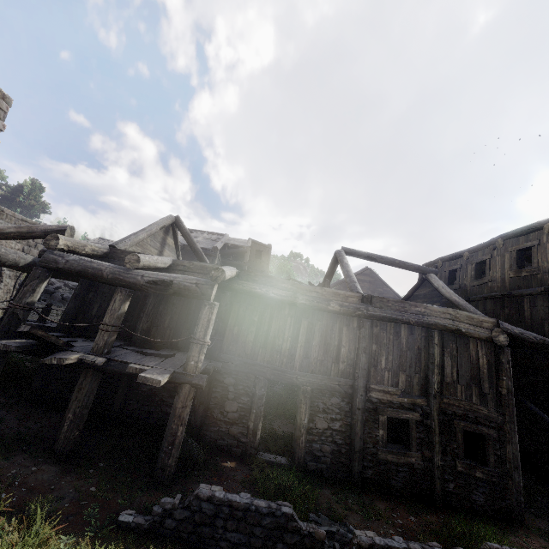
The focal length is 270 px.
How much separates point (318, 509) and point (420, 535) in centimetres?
257

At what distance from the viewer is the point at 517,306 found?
11.7 m

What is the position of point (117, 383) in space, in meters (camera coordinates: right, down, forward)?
(-4.87, 3.38, 8.49)

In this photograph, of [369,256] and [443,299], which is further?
[369,256]

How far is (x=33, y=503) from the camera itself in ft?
15.2

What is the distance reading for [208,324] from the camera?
6.91m

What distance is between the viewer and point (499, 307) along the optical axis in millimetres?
12641

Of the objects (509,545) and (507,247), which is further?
(507,247)

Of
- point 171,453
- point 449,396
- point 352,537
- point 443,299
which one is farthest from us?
point 443,299

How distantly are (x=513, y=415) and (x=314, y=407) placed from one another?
6.34m

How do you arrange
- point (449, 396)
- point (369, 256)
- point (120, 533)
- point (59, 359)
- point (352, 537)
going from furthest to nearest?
1. point (369, 256)
2. point (449, 396)
3. point (59, 359)
4. point (352, 537)
5. point (120, 533)

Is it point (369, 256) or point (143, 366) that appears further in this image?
point (369, 256)

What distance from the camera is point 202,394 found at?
335 inches

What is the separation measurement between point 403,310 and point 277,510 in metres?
6.99

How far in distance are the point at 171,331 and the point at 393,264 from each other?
37.4 ft

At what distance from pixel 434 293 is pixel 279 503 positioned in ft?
38.7

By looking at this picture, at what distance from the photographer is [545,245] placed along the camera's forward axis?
11.1m

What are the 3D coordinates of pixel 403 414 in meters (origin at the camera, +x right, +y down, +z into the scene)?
(4.05, 4.40, 8.62)

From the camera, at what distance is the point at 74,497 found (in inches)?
201

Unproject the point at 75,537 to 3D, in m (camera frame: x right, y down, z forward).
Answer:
(-3.08, 4.08, 4.26)

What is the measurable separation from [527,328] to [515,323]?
0.51 meters

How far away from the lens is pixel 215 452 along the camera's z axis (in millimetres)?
8039

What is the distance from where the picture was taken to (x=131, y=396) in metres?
8.48
